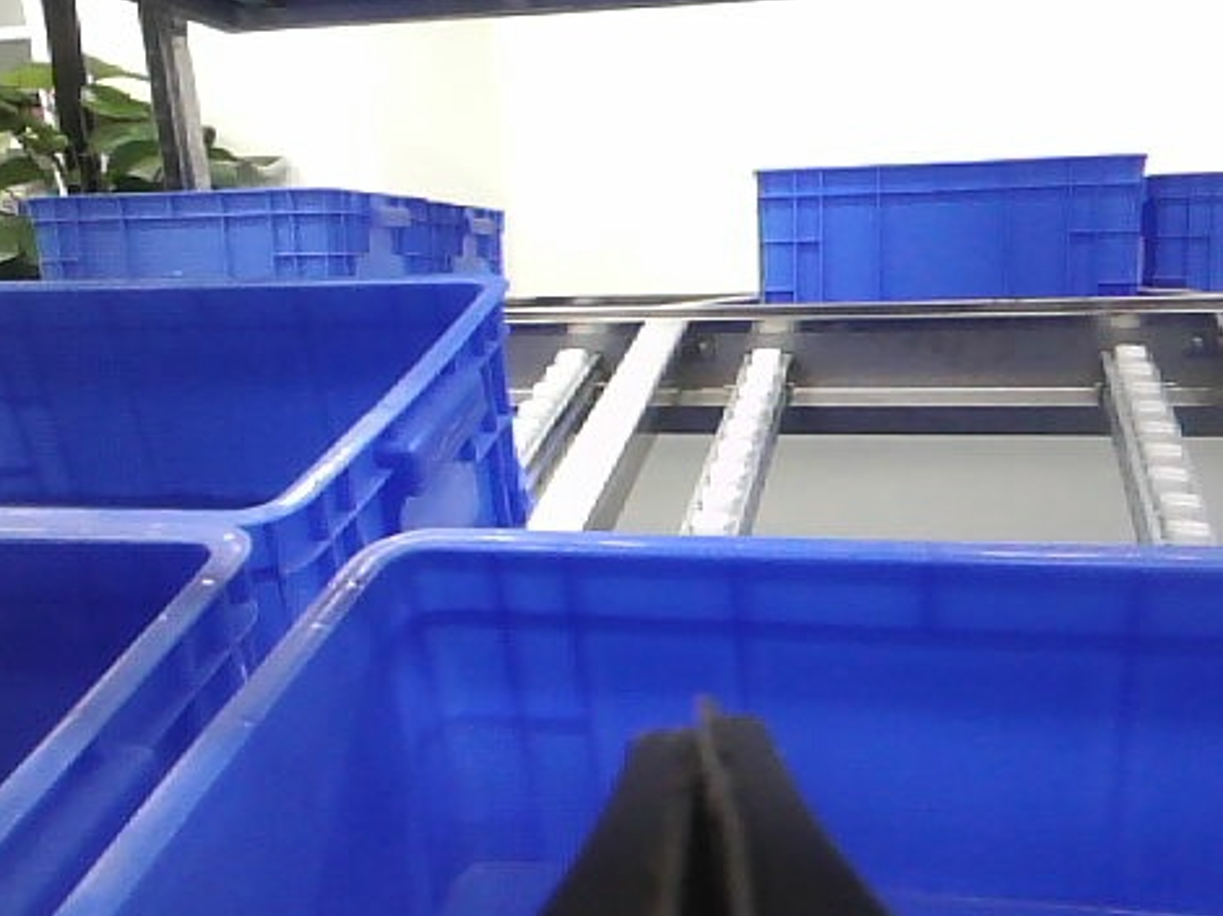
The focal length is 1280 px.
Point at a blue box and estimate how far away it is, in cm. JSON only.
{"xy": [256, 232], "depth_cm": 159.4}
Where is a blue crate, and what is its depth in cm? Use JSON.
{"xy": [979, 227], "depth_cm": 145.6}
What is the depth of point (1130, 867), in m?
0.494
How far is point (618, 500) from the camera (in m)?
0.921
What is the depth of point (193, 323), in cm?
84.8
